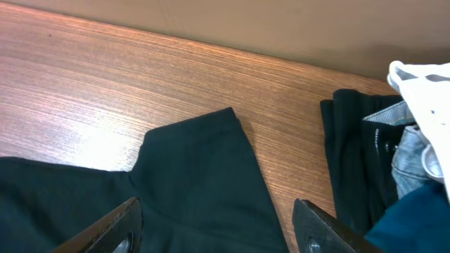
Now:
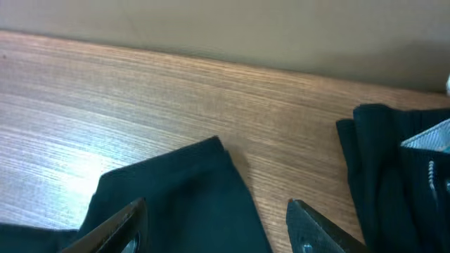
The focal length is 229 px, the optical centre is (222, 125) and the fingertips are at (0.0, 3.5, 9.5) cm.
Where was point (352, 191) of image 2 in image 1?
[326, 152]
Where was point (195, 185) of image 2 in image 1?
[215, 142]
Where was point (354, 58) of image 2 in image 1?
[338, 53]
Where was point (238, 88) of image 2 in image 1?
[246, 72]
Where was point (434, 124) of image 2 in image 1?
[388, 106]
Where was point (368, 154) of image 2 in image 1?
[339, 125]
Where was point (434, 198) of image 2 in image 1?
[377, 154]
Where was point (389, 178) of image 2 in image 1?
[352, 142]
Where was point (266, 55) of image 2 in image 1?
[271, 47]
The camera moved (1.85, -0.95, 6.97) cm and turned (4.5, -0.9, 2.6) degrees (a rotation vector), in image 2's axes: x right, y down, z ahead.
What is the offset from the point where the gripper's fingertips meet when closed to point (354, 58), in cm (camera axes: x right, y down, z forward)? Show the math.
Match in image 1: (338, 53)
Lens distortion: small
Corrected for the turn = (338, 53) rotated by (-4.5, 0.9, -2.6) degrees = (337, 67)
Parallax in x = 337 - 354 = -17 px
Pixels from centre = 337 - 222 = 115 px
Depth = (focal length * move right - pixels from centre * move ahead) / parallax = (229 * 1.85 - 115 * 6.97) / (-17) = (423.65 - 801.55) / (-17) = -377.9 / (-17) = 22.2 cm
Right of the camera = (x - centre x) * depth / focal length = (354 - 222) * 22.2 / 229 = 12.8 cm
Down from the camera = (y - centre y) * depth / focal length = (58 - 125) * 22.2 / 229 = -6.5 cm
From the fingertips = (right, down, depth) - fingertips = (12.8, -6.5, 22.2) - (0.0, 3.5, 9.5) = (12.8, -10.0, 12.7) cm
Is that point where the fingertips would close? no
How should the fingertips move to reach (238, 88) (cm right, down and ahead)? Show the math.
Match in image 1: (246, 72)
Lens distortion: small
Corrected for the turn = (246, 72) rotated by (-4.5, 0.9, -2.6) degrees = (247, 89)
Parallax in x = 247 - 238 = 9 px, too small to triangulate
Depth ≈ 24.8 cm
Right of the camera ≈ 1.6 cm
Down from the camera ≈ -4.1 cm
From the fingertips = (right, down, depth) - fingertips = (1.6, -4.1, 24.8) - (0.0, 3.5, 9.5) = (1.6, -7.6, 15.3) cm
Is that point where the fingertips would close? no
